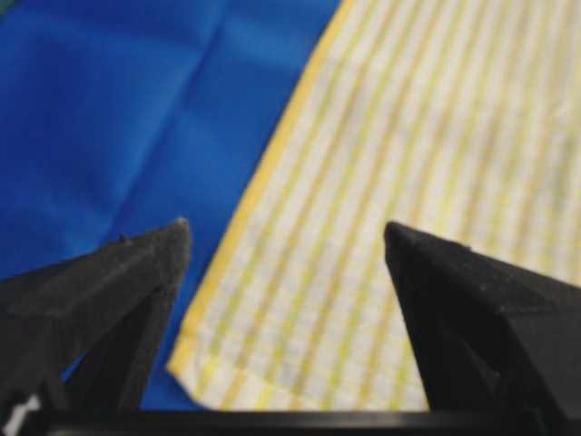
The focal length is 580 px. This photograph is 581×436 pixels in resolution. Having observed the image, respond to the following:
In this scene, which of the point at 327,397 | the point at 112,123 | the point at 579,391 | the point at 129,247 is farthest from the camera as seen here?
the point at 112,123

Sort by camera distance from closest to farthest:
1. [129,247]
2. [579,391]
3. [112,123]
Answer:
[579,391]
[129,247]
[112,123]

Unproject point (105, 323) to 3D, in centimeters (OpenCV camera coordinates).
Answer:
(-3.3, 2.1, 10.9)

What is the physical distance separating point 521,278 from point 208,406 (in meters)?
0.160

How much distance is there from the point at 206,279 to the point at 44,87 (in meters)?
0.156

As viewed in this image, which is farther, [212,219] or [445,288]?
[212,219]

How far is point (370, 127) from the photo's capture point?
31.0 cm

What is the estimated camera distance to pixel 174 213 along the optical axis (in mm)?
285

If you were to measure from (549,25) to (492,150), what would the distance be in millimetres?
108

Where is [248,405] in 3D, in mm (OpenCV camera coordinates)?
(-13, 78, 235)

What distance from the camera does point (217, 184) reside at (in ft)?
0.960

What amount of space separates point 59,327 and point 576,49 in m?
0.346

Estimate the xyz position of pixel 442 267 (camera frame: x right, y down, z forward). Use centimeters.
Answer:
(3.3, 1.1, 11.8)

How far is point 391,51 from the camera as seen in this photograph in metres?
0.340

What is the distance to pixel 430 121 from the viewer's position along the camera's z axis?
1.026 feet

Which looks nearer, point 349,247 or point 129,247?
point 129,247

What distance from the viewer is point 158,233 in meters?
0.144

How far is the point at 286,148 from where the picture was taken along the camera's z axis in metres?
0.302

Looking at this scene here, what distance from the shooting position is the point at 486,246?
27.4 centimetres

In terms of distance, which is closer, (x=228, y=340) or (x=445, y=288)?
(x=445, y=288)

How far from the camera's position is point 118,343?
0.438ft

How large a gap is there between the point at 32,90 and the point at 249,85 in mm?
123

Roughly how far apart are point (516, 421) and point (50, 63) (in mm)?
324
